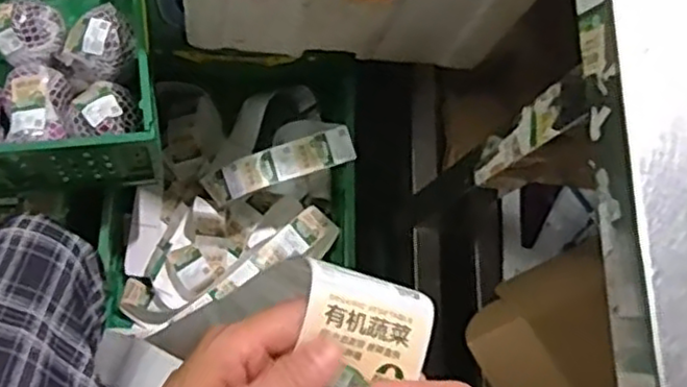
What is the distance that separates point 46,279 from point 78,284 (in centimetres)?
4.0

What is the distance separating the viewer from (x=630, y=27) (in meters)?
0.591

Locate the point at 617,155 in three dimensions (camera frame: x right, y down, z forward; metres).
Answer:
(0.192, -0.031, 0.578)

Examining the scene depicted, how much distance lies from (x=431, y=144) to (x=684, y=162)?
0.643 m

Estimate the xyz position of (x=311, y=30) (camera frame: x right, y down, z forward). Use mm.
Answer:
(-49, -229, 980)

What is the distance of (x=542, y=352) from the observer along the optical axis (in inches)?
37.98

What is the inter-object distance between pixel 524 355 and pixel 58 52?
77.2 cm

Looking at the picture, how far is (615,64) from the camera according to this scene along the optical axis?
0.588 meters

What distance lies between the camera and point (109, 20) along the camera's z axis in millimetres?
975

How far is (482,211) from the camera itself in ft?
3.781

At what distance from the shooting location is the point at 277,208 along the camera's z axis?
4.095ft

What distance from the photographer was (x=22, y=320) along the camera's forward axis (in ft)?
1.785

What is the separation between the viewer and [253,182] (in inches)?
44.37

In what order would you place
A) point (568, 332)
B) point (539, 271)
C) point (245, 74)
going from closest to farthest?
point (568, 332) → point (539, 271) → point (245, 74)

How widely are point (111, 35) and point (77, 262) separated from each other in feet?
1.581

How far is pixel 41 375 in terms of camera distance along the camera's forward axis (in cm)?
53.4

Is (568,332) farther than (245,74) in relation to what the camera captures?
No

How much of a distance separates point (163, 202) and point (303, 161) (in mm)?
291

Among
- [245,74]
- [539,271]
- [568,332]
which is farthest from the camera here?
[245,74]

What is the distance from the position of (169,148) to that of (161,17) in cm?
26.2

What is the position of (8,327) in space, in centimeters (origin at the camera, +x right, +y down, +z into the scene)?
(-27.3, 11.1, 53.6)

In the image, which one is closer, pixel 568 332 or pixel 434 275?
pixel 568 332
